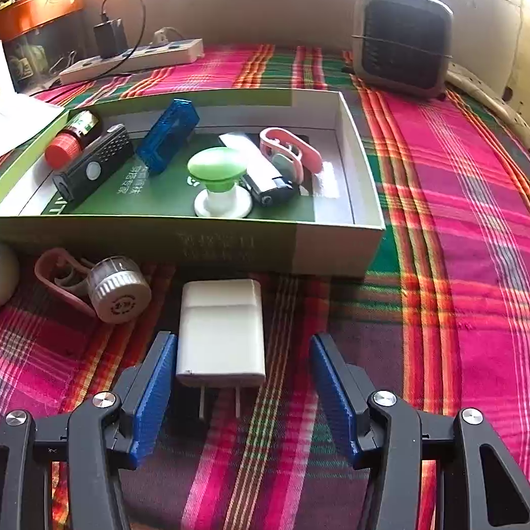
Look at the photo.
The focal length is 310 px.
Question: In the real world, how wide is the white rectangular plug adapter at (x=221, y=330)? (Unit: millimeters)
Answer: 32 millimeters

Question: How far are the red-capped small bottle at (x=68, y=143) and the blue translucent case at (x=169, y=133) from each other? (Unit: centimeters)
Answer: 8.8 centimeters

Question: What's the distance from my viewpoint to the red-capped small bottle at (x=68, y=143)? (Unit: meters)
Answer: 0.209 meters

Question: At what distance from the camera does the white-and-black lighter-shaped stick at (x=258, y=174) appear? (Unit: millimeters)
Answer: 181 millimeters

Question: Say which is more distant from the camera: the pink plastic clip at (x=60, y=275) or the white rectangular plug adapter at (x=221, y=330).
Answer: the pink plastic clip

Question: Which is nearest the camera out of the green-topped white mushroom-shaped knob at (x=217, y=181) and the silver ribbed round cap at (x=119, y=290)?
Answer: the silver ribbed round cap

